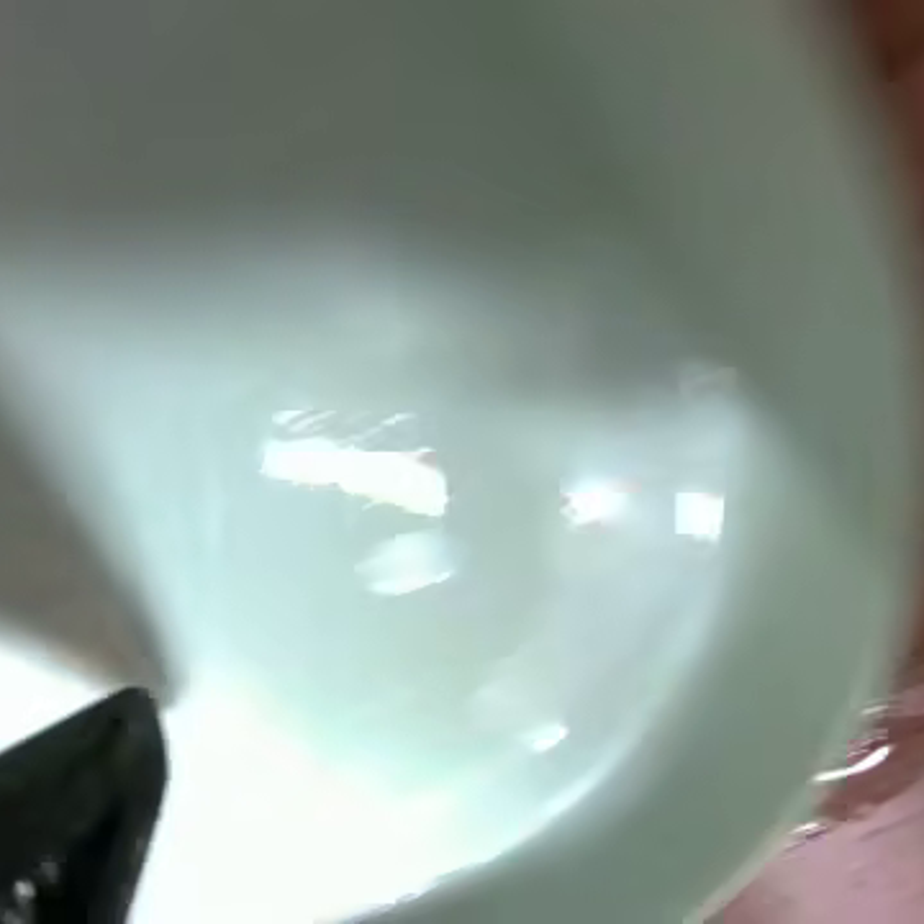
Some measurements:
**Question:** What horizontal-and-vertical displacement aligns the gripper with the blurred plate at (460, 437)?
**Answer:** left 1.1 centimeters, then up 3.3 centimeters

**Question:** Would the gripper still be short of the blurred plate at (460, 437) after advancing 4 centimeters in the direction it points? True or false?
**Answer:** false

